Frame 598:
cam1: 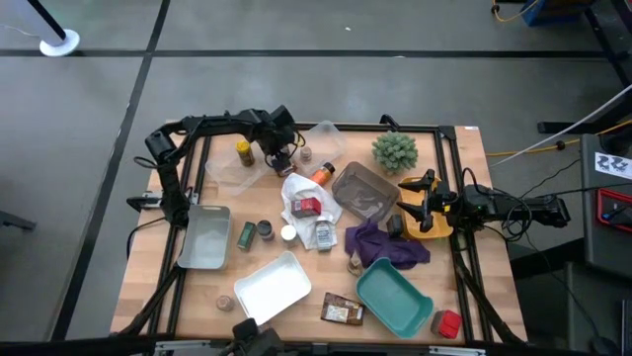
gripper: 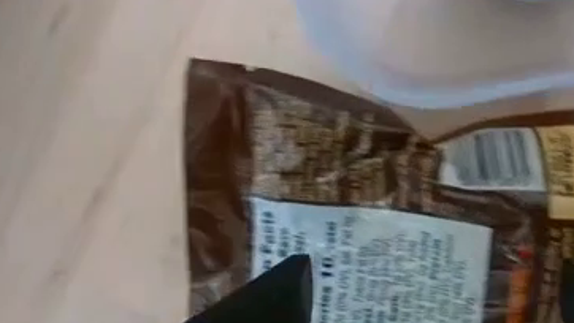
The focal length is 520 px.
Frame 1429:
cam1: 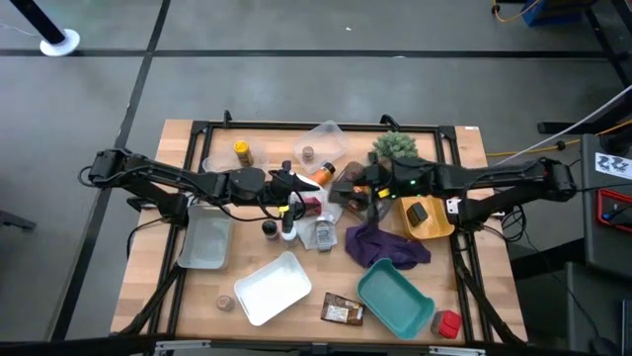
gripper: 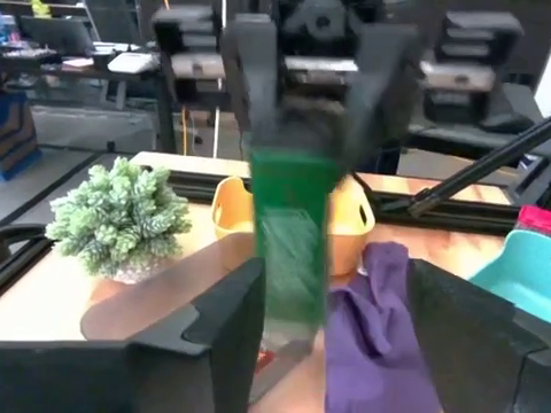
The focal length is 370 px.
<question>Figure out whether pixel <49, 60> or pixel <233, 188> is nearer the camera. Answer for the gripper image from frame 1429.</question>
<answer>pixel <233, 188></answer>
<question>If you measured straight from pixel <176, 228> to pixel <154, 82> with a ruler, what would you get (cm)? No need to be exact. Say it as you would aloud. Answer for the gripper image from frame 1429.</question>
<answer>one hundred ninety-six centimetres</answer>
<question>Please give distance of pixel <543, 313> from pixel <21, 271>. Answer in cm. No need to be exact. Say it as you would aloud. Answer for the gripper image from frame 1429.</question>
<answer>sixty-five centimetres</answer>
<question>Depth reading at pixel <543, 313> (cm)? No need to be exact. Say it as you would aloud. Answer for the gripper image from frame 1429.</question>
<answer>forty-four centimetres</answer>
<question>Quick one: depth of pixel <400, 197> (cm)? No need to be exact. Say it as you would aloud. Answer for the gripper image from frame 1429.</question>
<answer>sixty-three centimetres</answer>
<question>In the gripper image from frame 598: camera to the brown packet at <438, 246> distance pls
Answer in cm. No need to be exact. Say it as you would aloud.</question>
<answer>twelve centimetres</answer>
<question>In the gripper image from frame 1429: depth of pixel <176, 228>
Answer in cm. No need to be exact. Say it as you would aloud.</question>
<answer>forty-four centimetres</answer>
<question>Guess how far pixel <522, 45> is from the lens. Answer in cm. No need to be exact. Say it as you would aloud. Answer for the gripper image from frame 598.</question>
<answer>thirteen centimetres</answer>
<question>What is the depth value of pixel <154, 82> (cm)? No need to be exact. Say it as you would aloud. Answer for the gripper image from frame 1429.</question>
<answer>two hundred sixteen centimetres</answer>
